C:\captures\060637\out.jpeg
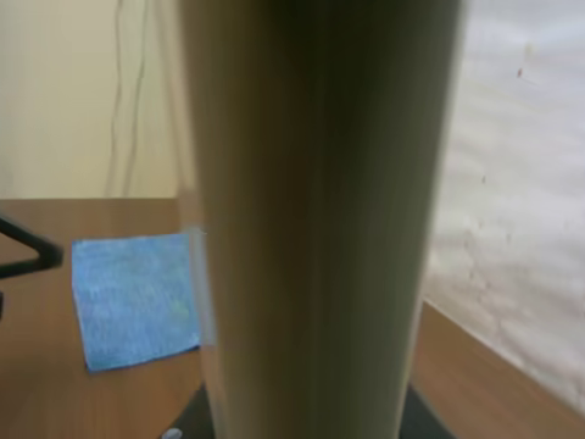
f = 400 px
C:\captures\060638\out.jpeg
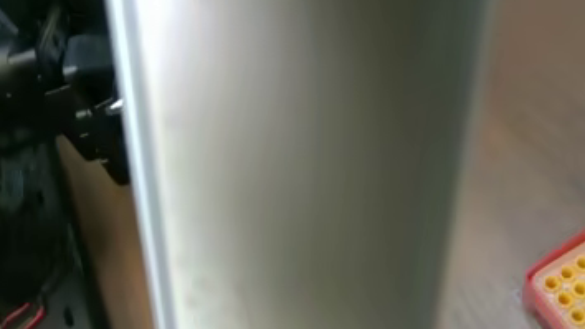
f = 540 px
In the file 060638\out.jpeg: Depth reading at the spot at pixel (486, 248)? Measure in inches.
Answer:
13.2 inches.
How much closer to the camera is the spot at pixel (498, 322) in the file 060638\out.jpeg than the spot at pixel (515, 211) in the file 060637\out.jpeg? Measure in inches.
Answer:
8.1 inches.
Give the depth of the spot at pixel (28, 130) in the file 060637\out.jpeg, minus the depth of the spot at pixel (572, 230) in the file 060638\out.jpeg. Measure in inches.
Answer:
41.5 inches.
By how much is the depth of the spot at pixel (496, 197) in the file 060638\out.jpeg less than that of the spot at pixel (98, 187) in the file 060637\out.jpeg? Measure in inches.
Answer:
48.0 inches.
